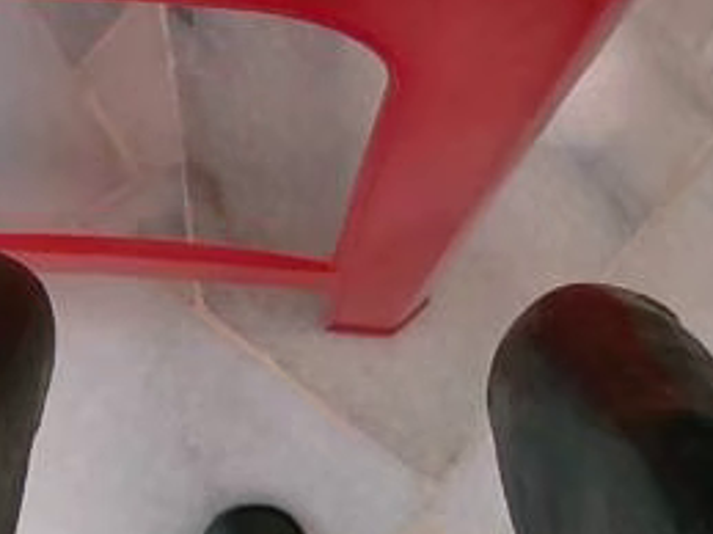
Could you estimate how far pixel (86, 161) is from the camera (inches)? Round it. 26 in
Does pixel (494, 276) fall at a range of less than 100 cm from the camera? yep
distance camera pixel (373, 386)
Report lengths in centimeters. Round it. 66 cm
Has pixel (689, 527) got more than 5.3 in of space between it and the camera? nope
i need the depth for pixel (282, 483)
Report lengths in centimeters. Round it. 64 cm
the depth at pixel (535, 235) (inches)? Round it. 27 in
